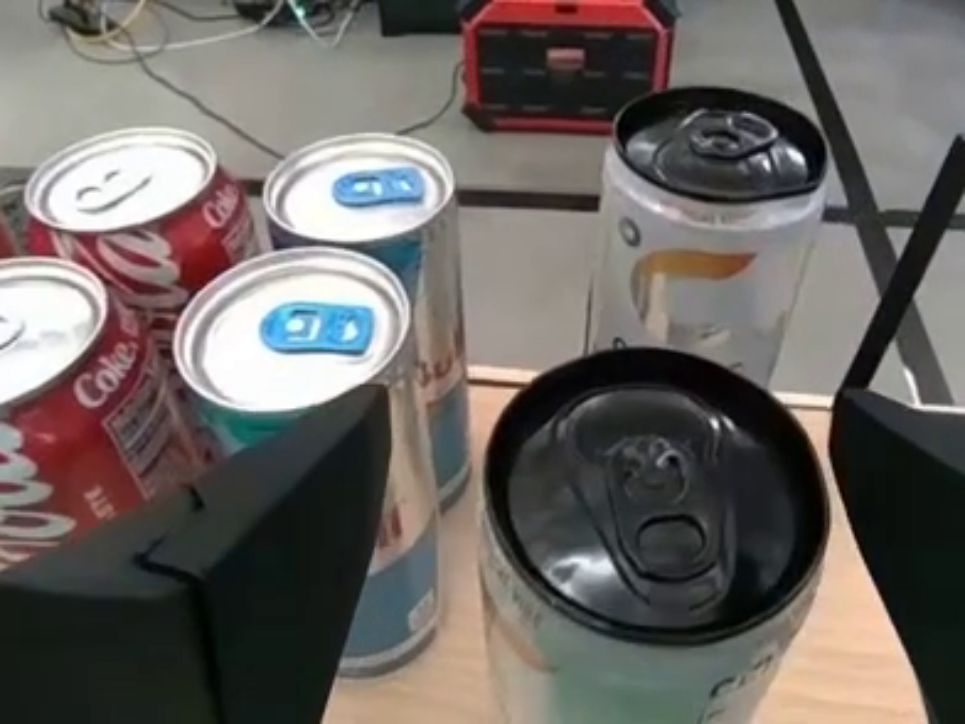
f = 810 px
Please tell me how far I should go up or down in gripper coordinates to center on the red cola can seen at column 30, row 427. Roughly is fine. down by 4 centimetres
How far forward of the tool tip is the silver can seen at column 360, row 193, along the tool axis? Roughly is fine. 12 centimetres
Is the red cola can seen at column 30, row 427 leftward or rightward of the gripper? left
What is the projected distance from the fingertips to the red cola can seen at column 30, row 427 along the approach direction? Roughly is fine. 6 centimetres
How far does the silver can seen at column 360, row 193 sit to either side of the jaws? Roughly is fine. left by 6 centimetres
